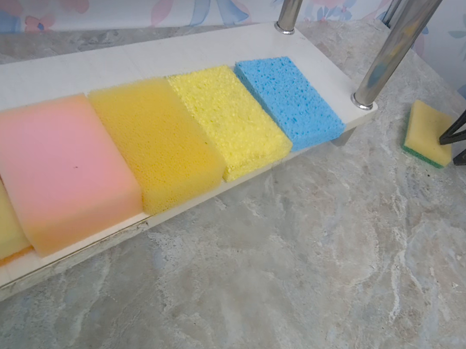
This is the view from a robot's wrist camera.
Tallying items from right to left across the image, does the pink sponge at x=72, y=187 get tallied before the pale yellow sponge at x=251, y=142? no
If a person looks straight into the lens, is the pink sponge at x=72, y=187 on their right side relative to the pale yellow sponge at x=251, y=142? yes
